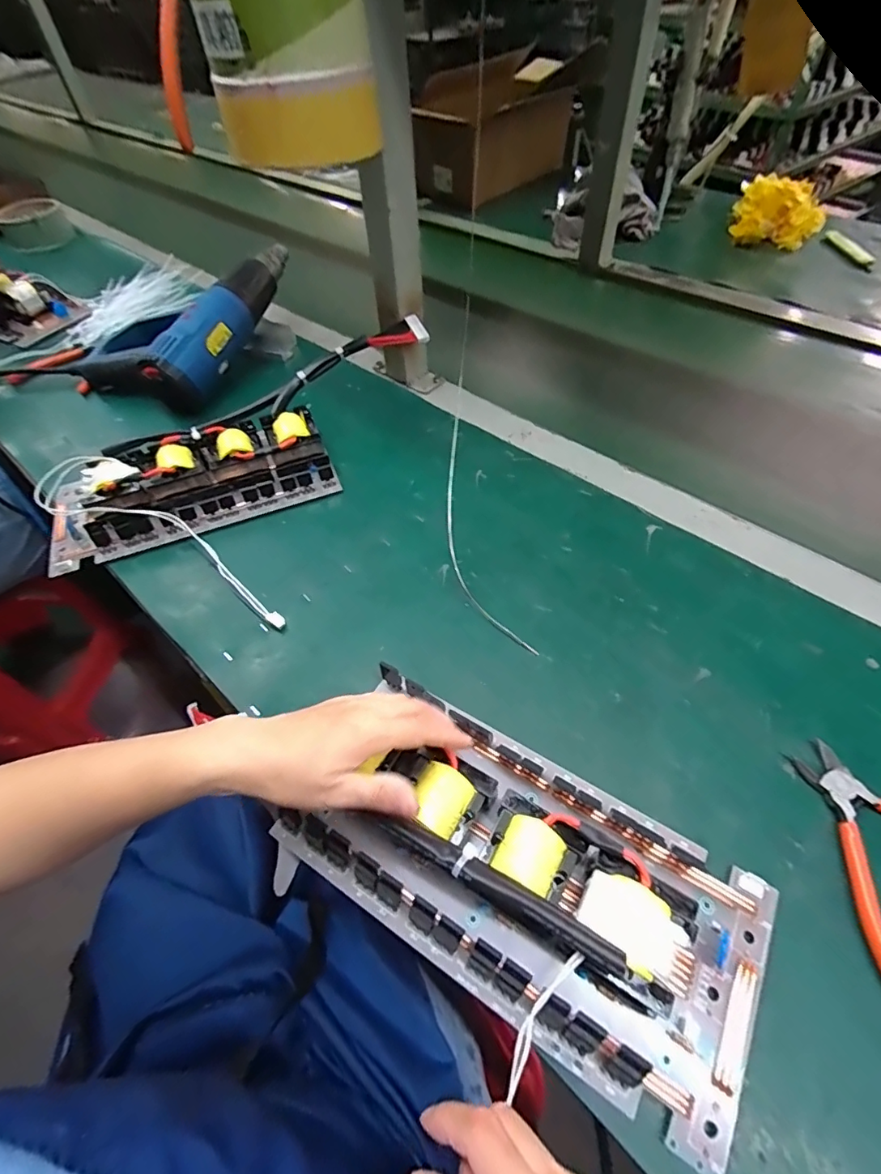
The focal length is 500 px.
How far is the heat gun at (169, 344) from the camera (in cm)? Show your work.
Edge pixels: (80, 390), (283, 271)
True size ≈ 31.4 cm
Apparent size = √((283 − 80)² + (390 − 271)²) = 235 px
Distance from the camera = focal length × true size ÷ apparent size = 500 × 31.4 ÷ 235 = 66.8 cm
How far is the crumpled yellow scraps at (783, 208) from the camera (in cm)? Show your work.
Edge pixels: (730, 214), (826, 214)
True size ≈ 16.5 cm
Apparent size = 826 − 730 = 96 px
Distance from the camera = focal length × true size ÷ apparent size = 500 × 16.5 ÷ 96 = 85.9 cm
